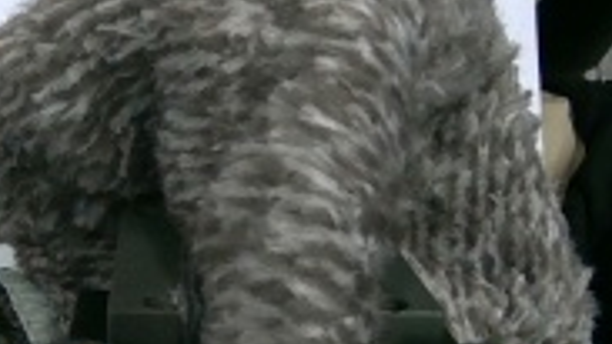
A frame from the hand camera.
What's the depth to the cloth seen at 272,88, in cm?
8.1
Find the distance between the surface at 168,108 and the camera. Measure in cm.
8.6
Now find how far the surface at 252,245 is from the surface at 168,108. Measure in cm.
2.2
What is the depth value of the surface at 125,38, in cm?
8.4
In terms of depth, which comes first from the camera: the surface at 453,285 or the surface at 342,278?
surface at 342,278
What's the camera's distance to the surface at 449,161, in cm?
9.8
